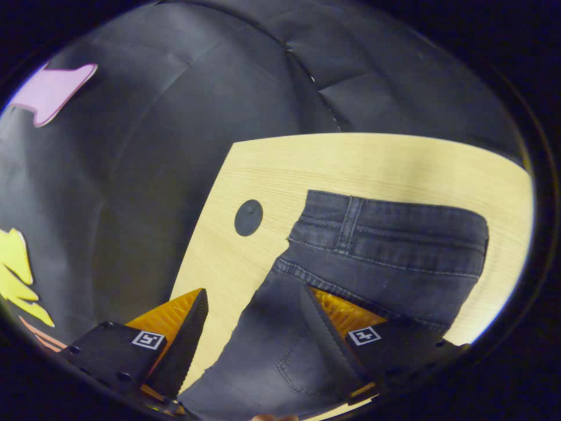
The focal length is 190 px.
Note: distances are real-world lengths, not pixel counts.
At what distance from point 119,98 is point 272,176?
364mm

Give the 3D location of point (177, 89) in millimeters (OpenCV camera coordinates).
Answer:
(-205, -303, 278)

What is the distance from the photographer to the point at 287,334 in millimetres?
138

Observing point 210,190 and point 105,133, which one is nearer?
point 105,133

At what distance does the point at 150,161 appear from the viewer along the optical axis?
0.29 meters

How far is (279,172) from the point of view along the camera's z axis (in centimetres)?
26.4

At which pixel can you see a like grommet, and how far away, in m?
(248,217), 0.269 m

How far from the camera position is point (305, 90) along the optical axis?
0.51 meters

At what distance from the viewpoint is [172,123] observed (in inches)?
11.83

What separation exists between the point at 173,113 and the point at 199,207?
25.2 cm

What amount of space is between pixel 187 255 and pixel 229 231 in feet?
0.50

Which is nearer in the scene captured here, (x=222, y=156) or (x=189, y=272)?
(x=189, y=272)

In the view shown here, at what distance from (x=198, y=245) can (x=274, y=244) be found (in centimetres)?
19.4

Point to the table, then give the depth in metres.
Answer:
[373,164], 0.179 metres

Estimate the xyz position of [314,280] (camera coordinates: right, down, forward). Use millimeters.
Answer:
(32, 70, 155)

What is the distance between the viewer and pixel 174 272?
373mm

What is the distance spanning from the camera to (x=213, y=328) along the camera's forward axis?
0.741ft

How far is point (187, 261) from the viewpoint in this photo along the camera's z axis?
1.119 feet

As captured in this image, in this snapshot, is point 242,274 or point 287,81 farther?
point 287,81
